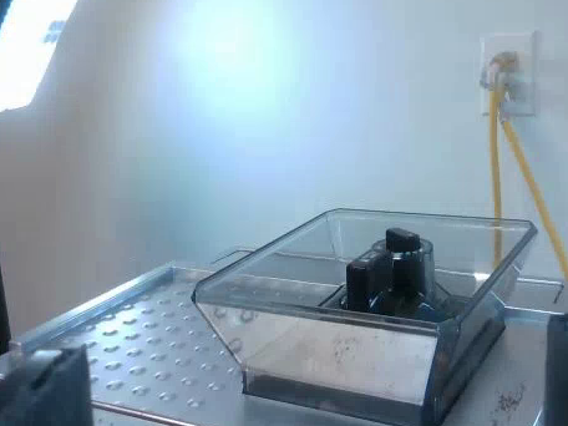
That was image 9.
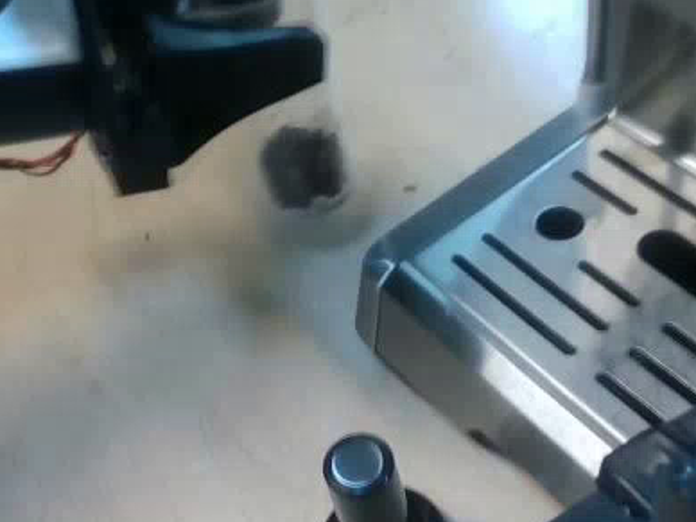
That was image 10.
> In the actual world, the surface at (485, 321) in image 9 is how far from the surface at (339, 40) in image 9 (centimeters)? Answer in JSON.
{"estimate_cm": 94.4}
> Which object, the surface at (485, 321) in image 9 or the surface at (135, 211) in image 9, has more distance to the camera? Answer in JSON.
{"estimate": "surface at (135, 211) in image 9"}
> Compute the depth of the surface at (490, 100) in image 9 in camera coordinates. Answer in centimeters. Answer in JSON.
{"estimate_cm": 113.4}
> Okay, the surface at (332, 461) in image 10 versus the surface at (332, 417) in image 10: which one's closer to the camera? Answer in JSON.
{"estimate": "surface at (332, 461) in image 10"}
